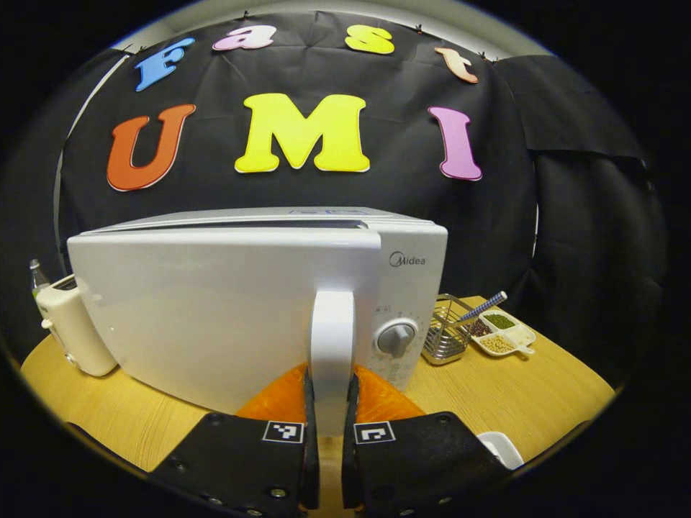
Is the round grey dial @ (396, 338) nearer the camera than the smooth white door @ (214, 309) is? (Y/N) N.
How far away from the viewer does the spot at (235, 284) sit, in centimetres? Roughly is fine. 11 cm.
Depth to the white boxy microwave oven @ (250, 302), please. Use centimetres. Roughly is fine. 12 cm.
